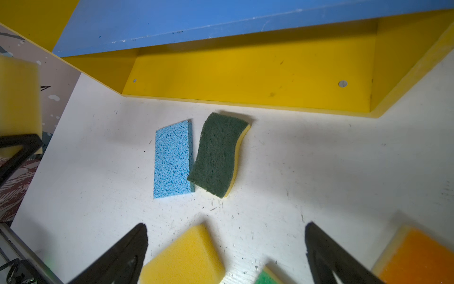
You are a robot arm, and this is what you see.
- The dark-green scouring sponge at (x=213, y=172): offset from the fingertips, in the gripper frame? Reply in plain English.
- The gripper should go 2.0 cm to the left, 5.5 cm down and 12.7 cm forward.
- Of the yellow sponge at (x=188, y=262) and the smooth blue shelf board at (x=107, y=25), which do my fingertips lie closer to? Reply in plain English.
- the yellow sponge
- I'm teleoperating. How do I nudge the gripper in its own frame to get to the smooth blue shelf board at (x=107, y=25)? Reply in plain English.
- The hand-frame displacement from the fingertips to the smooth blue shelf board at (x=107, y=25) is 16.8 cm to the left, 12.3 cm up and 20.3 cm forward.
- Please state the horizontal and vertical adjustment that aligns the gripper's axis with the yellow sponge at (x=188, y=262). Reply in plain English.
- In the tool frame, pointing the fingers straight at the yellow sponge at (x=188, y=262) calls for a shift of 5.0 cm to the left and 13.7 cm down.
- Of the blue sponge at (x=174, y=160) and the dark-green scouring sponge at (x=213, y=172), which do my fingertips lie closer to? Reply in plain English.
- the dark-green scouring sponge
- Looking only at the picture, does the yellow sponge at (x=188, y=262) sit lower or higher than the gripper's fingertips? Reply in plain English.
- The yellow sponge at (x=188, y=262) is lower in the picture.
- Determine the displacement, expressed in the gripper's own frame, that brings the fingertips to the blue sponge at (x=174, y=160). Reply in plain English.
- The fingertips will meet the blue sponge at (x=174, y=160) after a gripper-frame move of 9.2 cm to the left, 6.4 cm down and 17.0 cm forward.
